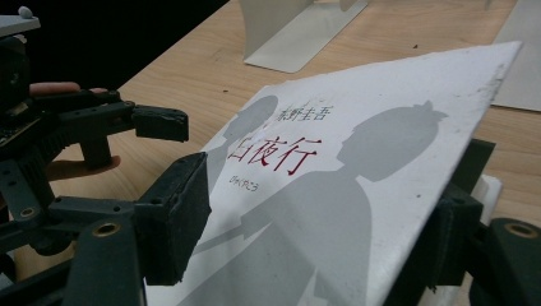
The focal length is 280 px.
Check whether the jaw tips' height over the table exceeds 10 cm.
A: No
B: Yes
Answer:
A: No
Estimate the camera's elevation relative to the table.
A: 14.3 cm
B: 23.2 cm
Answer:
A: 14.3 cm
